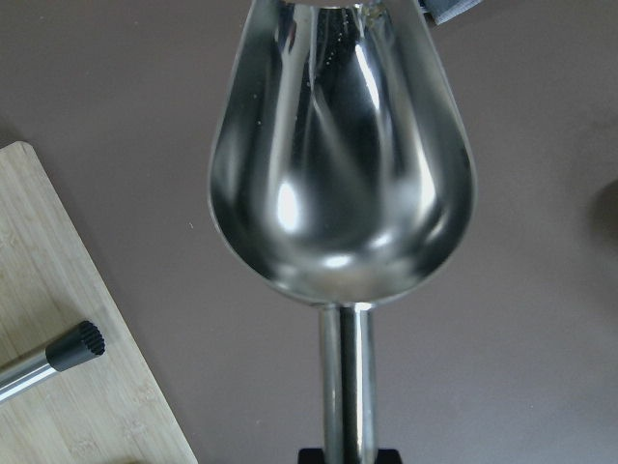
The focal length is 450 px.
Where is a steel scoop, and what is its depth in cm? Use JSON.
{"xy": [342, 173], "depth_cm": 12.7}
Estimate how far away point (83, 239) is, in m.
0.400
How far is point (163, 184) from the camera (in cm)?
40.5
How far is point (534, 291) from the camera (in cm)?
43.3
